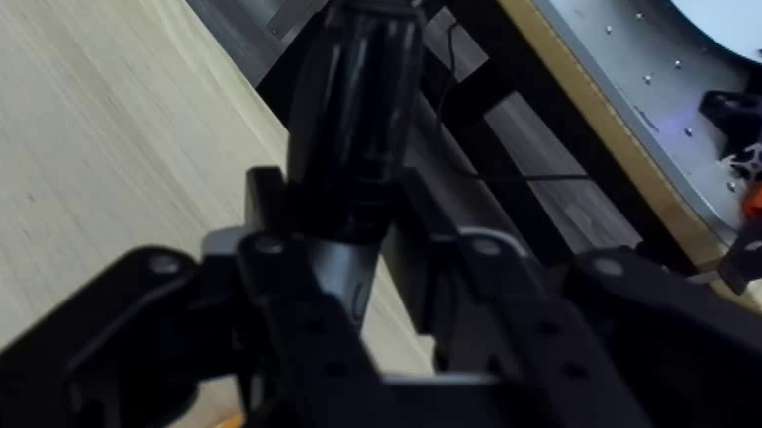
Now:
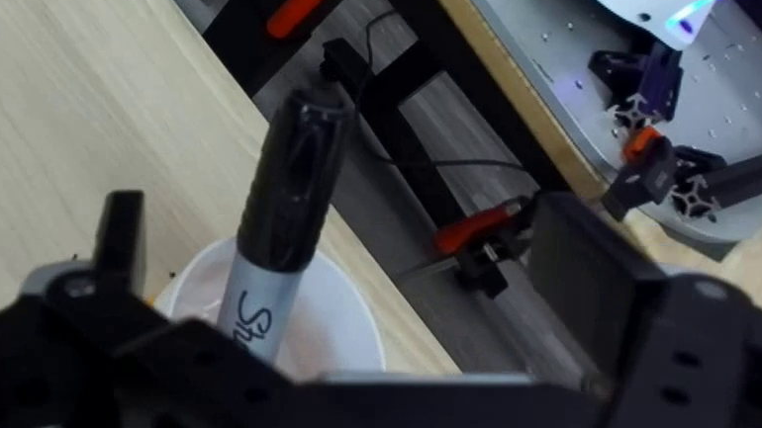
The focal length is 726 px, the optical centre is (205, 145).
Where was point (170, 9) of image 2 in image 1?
[236, 80]
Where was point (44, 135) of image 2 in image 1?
[107, 232]
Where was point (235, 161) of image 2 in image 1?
hidden
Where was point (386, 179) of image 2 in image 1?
[470, 190]
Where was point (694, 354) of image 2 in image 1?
on the gripper
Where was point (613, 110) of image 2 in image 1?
[728, 160]
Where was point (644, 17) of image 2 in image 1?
out of view
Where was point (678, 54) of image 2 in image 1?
out of view
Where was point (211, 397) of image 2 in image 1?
on the gripper
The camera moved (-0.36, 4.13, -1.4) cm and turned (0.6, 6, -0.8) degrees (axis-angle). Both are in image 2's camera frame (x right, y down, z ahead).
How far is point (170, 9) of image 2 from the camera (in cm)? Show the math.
Match in image 1: (236, 80)
Lens distortion: small
With the camera's turn undone = (236, 80) rotated by (-0.6, -6, 0.8) degrees = (161, 88)
Disparity in y = 88 - 9 = 79 px
Pixels from centre = 88 - 145 = -57 px
Depth = (focal length * move down - pixels from centre * move ahead) / disparity = (726 * 4.13 - (-57) * (-1.4)) / 79 = (2998.38 - 79.8) / 79 = 2918.58 / 79 = 36.9 cm
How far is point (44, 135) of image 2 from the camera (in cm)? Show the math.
Match in image 1: (107, 232)
Lens distortion: small
With the camera's turn undone = (107, 232) rotated by (-0.6, -6, 0.8) degrees = (27, 240)
Disparity in y = 240 - 135 = 105 px
Pixels from centre = 240 - 145 = 95 px
Depth = (focal length * move down - pixels from centre * move ahead) / disparity = (726 * 4.13 - 95 * (-1.4)) / 105 = (2998.38 - (-133)) / 105 = 3131.38 / 105 = 29.8 cm
